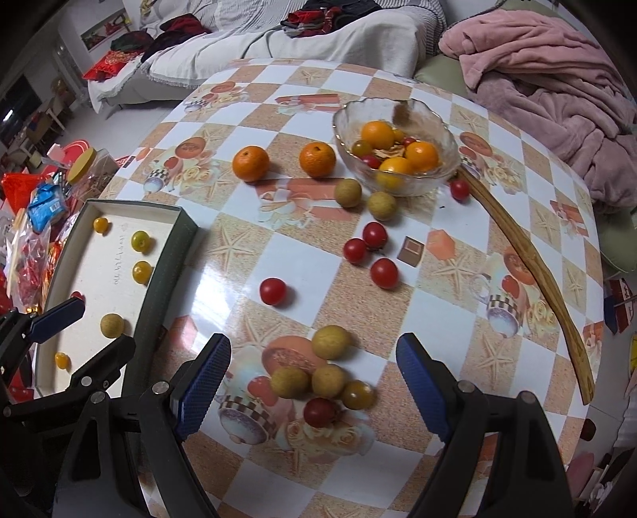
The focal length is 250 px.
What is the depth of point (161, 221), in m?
0.228
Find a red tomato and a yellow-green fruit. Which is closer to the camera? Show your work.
Red tomato: at (273, 288), depth ≈ 18.2 cm
Yellow-green fruit: at (330, 340), depth ≈ 16.0 cm
Depths: 16.0 < 18.2
Closer: yellow-green fruit
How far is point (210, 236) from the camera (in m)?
0.222
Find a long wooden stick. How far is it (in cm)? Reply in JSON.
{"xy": [522, 245], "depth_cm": 18.5}
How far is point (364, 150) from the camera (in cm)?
22.0
